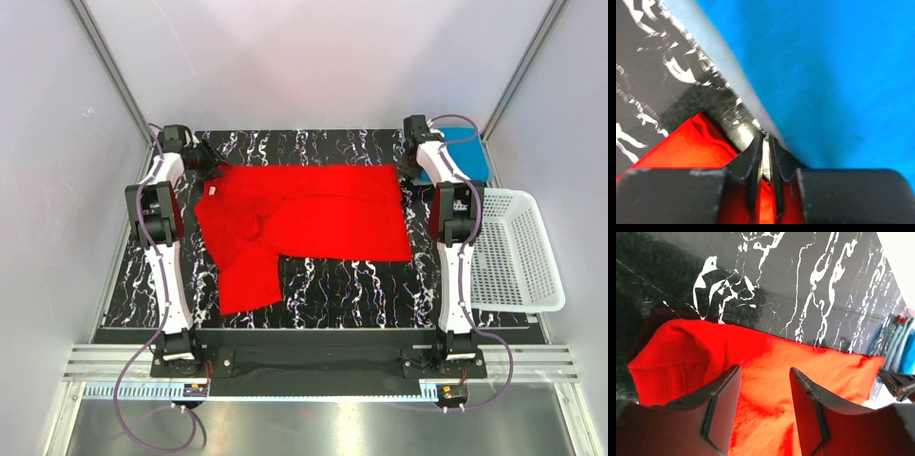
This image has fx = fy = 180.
Is the camera more than 20 centimetres away from the grey-blue t-shirt seen at 721,58? Write 1 for yes and 0 for no.
Answer:
0
Is the camera more than 20 centimetres away from the red cloth seen at 686,149? Write 1 for yes and 0 for no.
Answer:
0
Is the camera more than 30 centimetres away from the surface at 862,48? Write 1 for yes and 0 for no.
Answer:
0
Is the camera more than 12 centimetres away from the surface at 697,93? Write 1 for yes and 0 for no.
Answer:
1
Is the camera more than 8 centimetres away from the surface at 751,8? Write 1 for yes and 0 for no.
Answer:
1
